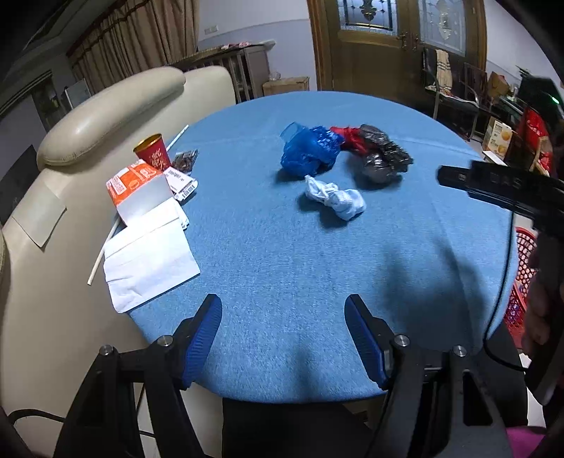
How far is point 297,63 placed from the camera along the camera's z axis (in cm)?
185.6

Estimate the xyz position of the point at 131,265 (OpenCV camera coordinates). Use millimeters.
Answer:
(-185, 30, 221)

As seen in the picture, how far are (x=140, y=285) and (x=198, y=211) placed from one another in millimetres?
139

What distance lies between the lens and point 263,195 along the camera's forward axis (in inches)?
11.91

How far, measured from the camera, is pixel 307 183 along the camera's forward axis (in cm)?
25.4

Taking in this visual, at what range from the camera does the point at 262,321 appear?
192mm

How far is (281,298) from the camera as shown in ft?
0.67

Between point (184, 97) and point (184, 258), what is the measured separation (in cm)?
63.9

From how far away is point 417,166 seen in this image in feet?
1.00

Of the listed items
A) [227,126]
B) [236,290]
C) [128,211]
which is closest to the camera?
[236,290]

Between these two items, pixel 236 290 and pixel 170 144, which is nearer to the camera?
pixel 236 290

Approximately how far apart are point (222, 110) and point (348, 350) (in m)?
0.76

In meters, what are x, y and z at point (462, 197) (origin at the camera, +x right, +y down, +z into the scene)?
(0.290, -0.071, 0.252)

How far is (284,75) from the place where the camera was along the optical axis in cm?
200.7

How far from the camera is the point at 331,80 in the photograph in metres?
1.97

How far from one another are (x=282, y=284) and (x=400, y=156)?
23.5 centimetres

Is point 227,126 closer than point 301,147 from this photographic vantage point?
No

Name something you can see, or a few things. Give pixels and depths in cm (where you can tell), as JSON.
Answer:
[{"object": "black plastic bag", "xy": [382, 158], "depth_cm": 25.5}, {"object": "orange-and-white box", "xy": [137, 186], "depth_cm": 24.8}, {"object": "red paper cup", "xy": [152, 152], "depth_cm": 34.3}, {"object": "cream sofa", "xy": [81, 141]}, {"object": "round blue table", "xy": [282, 253], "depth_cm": 23.7}, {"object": "crumpled white mask", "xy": [335, 198], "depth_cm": 22.7}]
